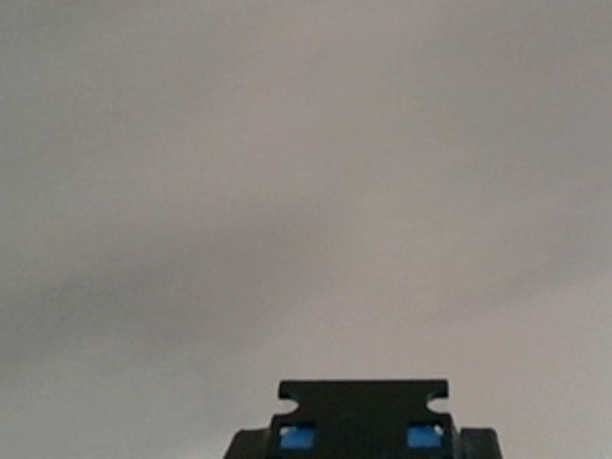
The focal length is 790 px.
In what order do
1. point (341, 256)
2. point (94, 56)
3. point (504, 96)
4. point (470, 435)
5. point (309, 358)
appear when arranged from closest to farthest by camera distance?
point (470, 435) → point (94, 56) → point (504, 96) → point (341, 256) → point (309, 358)

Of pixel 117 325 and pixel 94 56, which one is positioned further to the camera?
pixel 117 325

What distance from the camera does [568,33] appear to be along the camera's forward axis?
228 millimetres

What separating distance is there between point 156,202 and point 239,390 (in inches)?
3.25

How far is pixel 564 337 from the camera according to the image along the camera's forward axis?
0.299m

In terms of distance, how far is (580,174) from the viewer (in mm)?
258

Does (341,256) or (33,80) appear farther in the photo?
(341,256)

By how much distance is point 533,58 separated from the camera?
232 mm

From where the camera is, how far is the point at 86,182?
0.778 ft

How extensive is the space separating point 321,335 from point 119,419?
0.076 metres

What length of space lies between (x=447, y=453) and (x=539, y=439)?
21.2cm

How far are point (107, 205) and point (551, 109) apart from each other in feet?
0.456

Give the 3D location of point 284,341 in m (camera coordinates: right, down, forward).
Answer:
(-0.006, 0.038, 0.280)

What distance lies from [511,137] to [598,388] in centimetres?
13.2

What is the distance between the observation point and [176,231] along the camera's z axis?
250mm

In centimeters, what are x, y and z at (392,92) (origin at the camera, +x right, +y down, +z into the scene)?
(2.6, -4.1, 23.3)

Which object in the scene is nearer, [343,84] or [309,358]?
[343,84]

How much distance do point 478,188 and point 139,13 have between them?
11.8 centimetres

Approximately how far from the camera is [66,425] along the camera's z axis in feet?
0.944

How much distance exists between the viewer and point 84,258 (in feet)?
0.824

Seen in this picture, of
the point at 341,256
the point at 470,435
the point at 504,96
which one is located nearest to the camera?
the point at 470,435

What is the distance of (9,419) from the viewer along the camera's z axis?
28.3 cm

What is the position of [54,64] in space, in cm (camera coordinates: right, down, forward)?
(-6.6, -4.4, 21.6)
